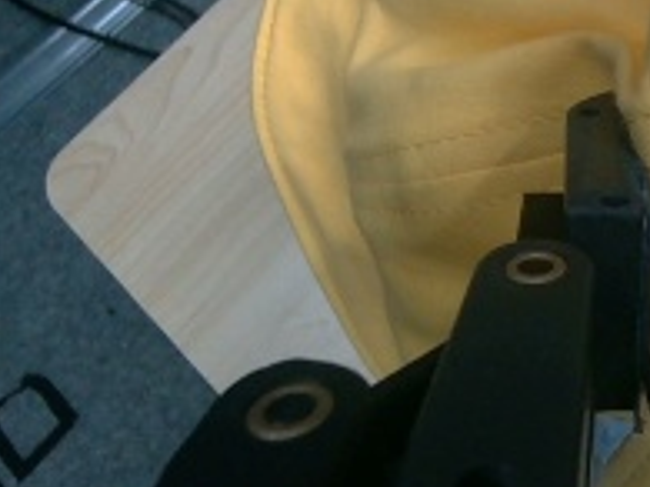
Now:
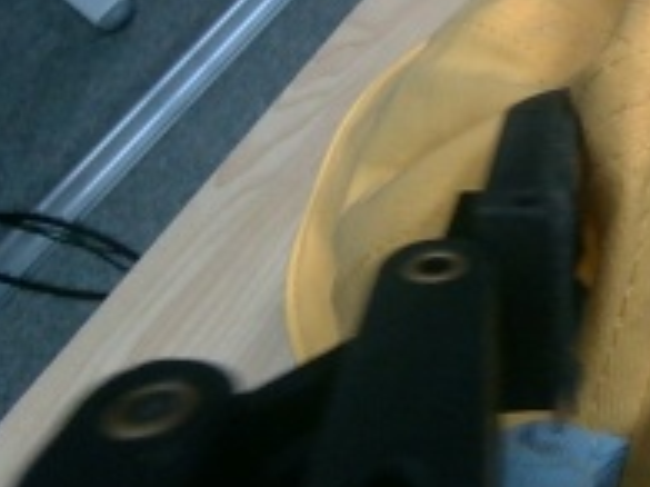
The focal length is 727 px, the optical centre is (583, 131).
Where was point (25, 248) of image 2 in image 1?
[110, 10]
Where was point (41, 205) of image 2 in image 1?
out of view
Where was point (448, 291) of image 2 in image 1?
on the gripper
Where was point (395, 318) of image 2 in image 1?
on the gripper
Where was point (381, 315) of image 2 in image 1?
on the gripper
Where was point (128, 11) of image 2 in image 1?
out of view
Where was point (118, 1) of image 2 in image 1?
out of view
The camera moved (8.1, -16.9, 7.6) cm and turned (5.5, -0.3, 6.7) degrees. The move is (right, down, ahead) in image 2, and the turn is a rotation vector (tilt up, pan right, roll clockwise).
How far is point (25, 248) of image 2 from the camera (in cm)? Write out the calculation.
Match in image 1: (110, 10)
Lens distortion: too large to triangulate
Depth by eye ~ 109.5 cm
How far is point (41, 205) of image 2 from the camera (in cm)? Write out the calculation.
Match in image 1: out of view, so can't triangulate
Depth by eye ~ 112.2 cm
